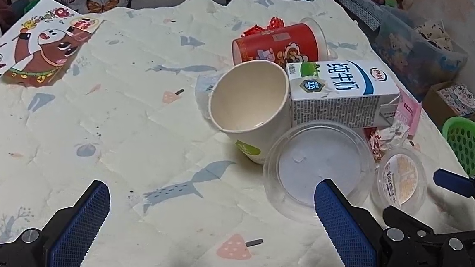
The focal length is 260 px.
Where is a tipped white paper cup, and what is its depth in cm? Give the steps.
Position in the image: (249, 102)
Edge pixels: (219, 78), (288, 130)
Apparent size = sqrt((288 - 219)^2 + (130 - 78)^2) = 86 px
Real size: about 7.6 cm
Depth = focal length * real size / apparent size = 260 * 7.6 / 86 = 23.0 cm
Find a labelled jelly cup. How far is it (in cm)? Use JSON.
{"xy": [402, 177], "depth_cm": 19.4}
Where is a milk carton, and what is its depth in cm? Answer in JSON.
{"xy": [340, 90], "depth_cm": 20.2}
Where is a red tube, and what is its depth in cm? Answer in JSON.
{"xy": [279, 45], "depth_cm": 30.6}
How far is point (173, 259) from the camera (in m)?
0.179
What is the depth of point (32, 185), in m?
0.223
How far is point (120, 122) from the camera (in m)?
0.299
